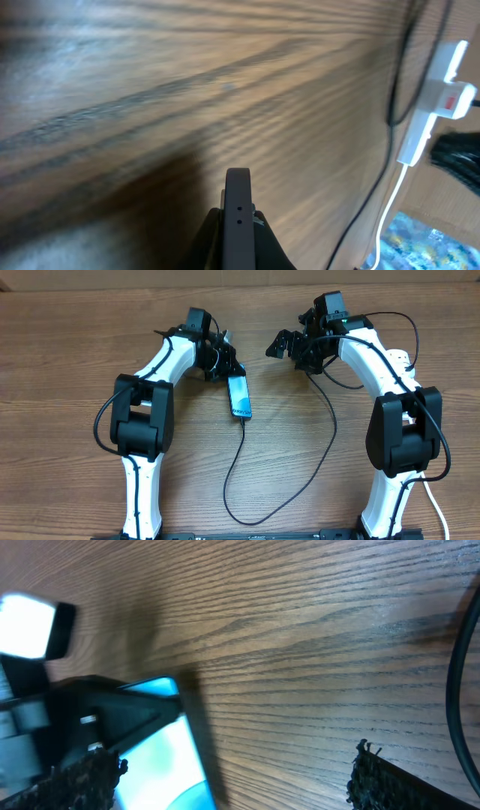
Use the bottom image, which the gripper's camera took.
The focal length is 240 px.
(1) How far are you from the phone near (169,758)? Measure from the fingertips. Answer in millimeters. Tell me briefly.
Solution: Roughly 136 millimeters.
